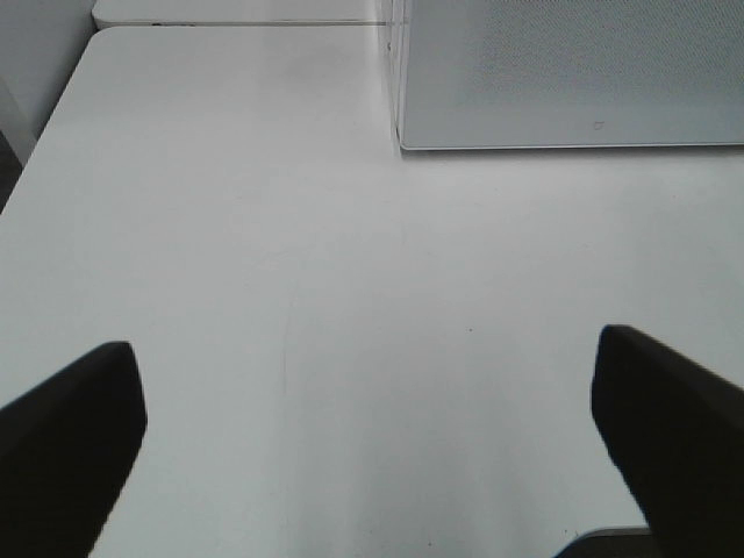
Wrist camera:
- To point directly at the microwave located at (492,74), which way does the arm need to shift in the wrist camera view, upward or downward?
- Looks like up.
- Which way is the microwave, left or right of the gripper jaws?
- Right!
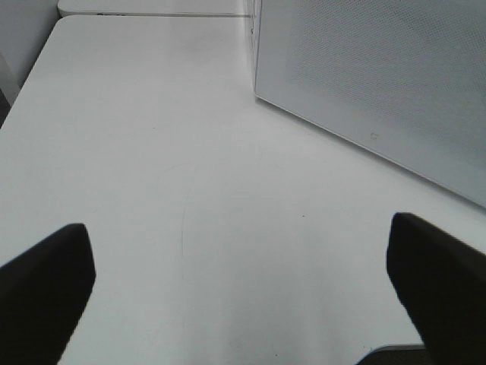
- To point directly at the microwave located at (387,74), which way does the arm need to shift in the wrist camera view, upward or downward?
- Looks like up.
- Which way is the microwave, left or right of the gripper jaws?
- Right!
